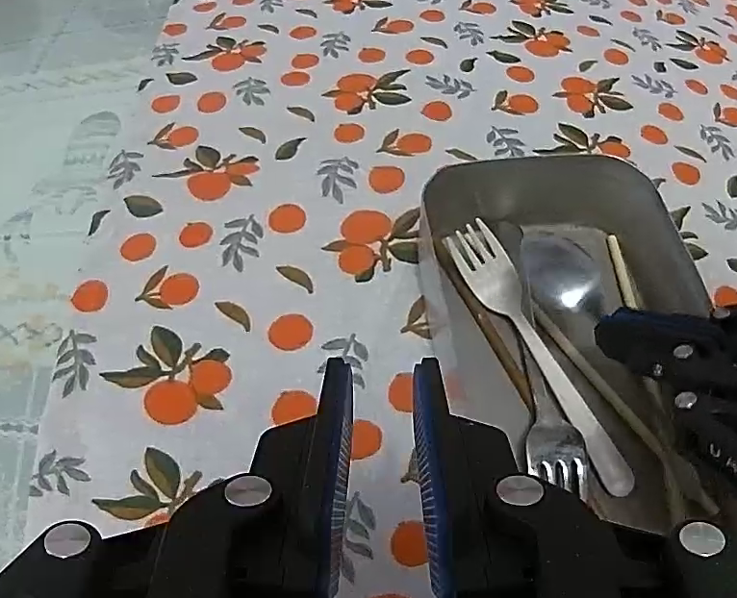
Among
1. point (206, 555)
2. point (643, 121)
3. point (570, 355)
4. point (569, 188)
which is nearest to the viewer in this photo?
point (206, 555)

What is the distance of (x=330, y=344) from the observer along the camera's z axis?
290 millimetres

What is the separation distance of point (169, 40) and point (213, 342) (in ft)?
0.98

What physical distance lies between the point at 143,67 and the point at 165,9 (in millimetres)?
100

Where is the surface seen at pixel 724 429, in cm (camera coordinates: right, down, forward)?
(9.8, 3.9, 14.1)

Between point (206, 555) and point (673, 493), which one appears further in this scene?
point (673, 493)

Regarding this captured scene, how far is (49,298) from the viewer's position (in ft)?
1.02

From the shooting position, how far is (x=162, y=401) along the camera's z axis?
27.3 cm

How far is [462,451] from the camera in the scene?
0.10m

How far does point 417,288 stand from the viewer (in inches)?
12.08

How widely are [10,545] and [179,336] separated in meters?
0.14

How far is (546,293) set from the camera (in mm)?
300

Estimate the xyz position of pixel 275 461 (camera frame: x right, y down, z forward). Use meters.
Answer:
(-0.015, 0.027, 0.095)

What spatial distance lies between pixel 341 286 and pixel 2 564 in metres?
0.23

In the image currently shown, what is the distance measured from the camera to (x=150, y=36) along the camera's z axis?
0.45 m

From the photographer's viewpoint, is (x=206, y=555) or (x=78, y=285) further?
(x=78, y=285)

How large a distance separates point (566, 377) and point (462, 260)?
0.08 meters

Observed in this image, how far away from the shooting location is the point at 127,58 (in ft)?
1.44

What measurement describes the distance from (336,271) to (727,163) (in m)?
0.29

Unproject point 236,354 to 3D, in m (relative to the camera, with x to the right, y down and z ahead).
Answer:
(-0.065, 0.028, 0.287)

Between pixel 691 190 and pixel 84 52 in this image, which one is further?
pixel 84 52

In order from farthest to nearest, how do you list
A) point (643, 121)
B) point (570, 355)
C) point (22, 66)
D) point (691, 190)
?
point (22, 66) > point (643, 121) > point (691, 190) > point (570, 355)

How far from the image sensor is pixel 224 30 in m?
0.45
